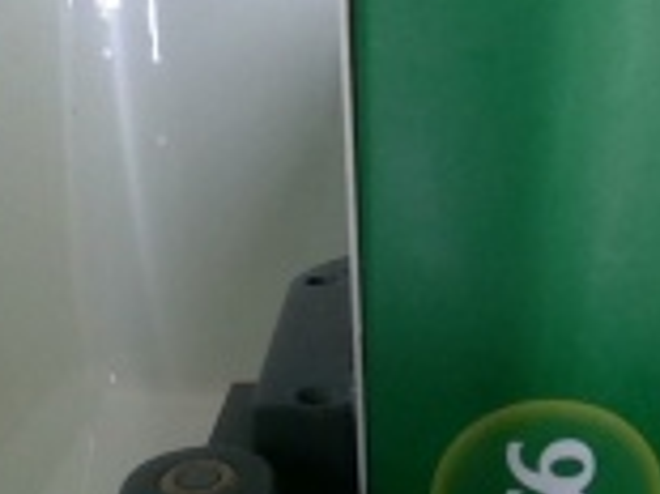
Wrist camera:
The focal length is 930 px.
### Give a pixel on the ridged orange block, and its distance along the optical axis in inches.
I'd need a view that shows the ridged orange block, and this one doesn't.

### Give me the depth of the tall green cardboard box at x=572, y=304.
The tall green cardboard box at x=572, y=304 is at a depth of 2.5in.

